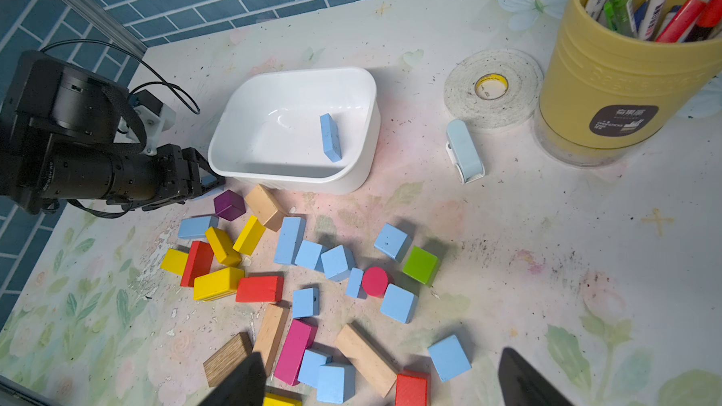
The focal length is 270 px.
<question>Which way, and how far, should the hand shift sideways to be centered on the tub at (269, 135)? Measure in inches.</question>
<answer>left: 7.4</answer>
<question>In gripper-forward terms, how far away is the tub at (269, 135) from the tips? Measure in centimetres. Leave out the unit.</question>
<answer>40.7</answer>
